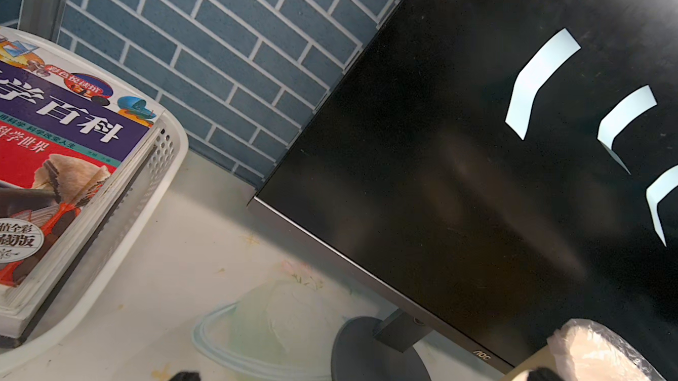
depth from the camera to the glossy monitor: 0.264 meters.
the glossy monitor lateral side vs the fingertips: Right.
